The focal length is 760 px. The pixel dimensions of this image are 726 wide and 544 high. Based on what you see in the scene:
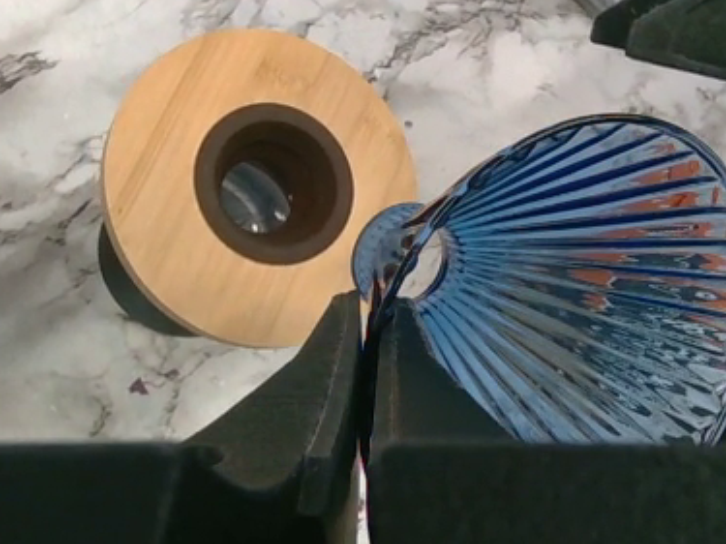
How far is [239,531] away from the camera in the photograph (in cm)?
4.7

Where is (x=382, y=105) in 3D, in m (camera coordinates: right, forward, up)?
(0.008, 0.306, 0.068)

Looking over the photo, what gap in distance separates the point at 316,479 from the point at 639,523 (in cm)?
4.1

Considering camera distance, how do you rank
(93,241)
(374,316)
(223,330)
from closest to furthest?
(374,316) → (223,330) → (93,241)

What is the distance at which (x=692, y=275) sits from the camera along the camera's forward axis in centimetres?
16.2

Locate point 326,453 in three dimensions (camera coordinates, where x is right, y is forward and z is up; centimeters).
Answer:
(-0.3, 7.7, -1.8)

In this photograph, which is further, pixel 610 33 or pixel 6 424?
pixel 6 424

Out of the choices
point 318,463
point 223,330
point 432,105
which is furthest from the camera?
point 432,105

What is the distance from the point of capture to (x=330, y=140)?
29.2cm

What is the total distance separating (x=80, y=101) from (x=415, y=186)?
0.196 metres

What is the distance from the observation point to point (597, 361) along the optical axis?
17.2 cm

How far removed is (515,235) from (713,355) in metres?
0.050

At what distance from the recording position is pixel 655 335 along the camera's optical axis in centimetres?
16.8

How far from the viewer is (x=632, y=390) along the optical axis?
0.169m

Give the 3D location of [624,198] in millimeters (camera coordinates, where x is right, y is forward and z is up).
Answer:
(56, 158, 16)

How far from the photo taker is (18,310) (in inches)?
14.62

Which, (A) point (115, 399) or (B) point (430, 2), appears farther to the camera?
(B) point (430, 2)

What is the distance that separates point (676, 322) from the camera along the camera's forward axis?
16.6 cm

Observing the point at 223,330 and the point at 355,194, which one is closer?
the point at 223,330

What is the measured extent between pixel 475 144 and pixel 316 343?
0.407 metres

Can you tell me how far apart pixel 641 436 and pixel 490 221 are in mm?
58

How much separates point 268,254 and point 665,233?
0.152 metres

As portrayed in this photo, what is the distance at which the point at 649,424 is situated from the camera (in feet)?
0.546
